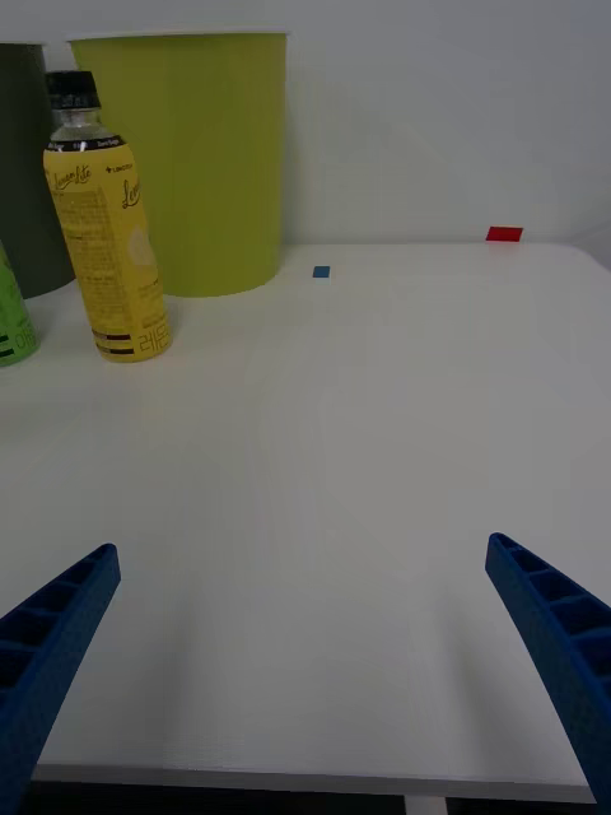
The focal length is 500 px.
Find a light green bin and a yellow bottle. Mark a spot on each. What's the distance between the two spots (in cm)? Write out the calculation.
Light green bin: pixel (206, 136), depth ≈ 44.4 cm
Yellow bottle: pixel (94, 185), depth ≈ 34.2 cm
Gap across the image ≈ 10.6 cm
Depth gap = 44.4 − 34.2 = 10.2 cm
Straight-line distance = √(gap across the image² + depth gap²) = √(10.6² + 10.2²) = 14.7 cm
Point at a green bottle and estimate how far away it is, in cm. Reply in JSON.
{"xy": [24, 344], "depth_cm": 43.6}
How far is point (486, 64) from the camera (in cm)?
54.8
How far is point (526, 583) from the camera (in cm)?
11.8
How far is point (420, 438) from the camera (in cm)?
33.4
